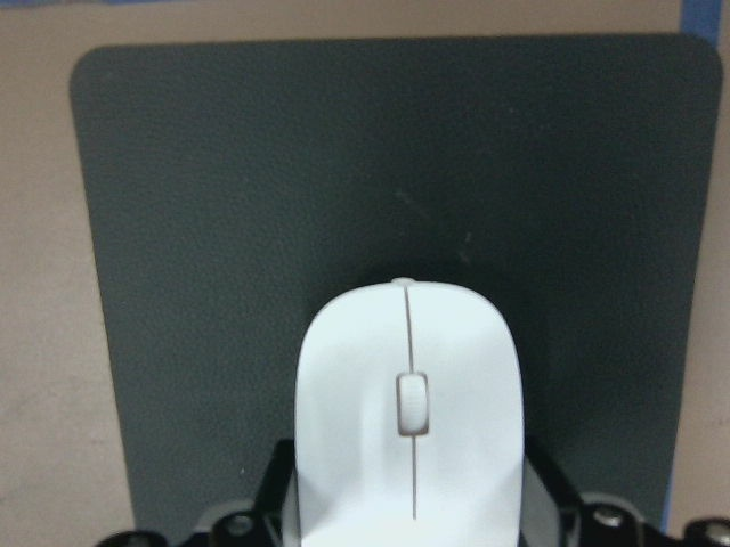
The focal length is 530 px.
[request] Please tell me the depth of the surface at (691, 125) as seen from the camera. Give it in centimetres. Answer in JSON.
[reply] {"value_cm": 14}
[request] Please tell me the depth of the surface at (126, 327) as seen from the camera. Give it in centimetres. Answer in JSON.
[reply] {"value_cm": 15}
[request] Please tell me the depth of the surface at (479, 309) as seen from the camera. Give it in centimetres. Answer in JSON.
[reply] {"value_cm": 13}
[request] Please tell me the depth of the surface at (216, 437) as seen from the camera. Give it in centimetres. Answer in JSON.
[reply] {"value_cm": 16}
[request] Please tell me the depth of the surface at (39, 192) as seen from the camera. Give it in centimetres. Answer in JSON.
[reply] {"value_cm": 14}
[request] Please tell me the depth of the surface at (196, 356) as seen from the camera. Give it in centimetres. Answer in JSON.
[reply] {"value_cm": 15}
